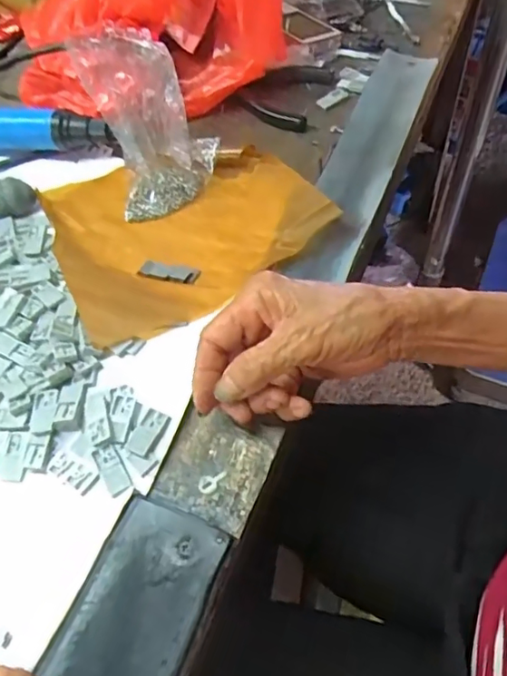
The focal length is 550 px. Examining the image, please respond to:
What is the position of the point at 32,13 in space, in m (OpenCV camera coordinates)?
(-0.245, -0.360, 0.593)

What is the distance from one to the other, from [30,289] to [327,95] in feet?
1.063

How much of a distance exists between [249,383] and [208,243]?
0.160 m

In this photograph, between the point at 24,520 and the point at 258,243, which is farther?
the point at 258,243

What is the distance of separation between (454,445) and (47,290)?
0.316 m

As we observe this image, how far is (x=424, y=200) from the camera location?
130.8 cm

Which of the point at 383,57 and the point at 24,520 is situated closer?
the point at 24,520

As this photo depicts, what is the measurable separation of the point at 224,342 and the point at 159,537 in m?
0.105

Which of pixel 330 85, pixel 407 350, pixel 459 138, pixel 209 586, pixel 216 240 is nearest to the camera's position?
pixel 209 586

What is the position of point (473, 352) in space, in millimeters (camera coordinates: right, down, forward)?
(125, 8, 311)

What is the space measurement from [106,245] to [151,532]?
8.98 inches

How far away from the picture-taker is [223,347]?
0.305 metres

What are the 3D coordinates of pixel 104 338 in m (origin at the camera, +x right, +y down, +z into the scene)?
(-0.095, 0.000, 0.351)

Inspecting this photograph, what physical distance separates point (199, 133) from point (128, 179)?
119 millimetres

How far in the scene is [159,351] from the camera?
35.5cm

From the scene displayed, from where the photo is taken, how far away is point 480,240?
1.227 meters

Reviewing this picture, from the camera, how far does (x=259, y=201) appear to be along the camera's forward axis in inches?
16.80

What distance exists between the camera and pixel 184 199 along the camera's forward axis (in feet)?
1.461

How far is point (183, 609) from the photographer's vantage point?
26.4 cm

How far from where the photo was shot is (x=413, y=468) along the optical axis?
1.323 feet

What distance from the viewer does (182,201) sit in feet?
1.455

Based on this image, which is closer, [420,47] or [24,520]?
[24,520]

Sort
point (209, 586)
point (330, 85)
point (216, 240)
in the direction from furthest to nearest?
1. point (330, 85)
2. point (216, 240)
3. point (209, 586)
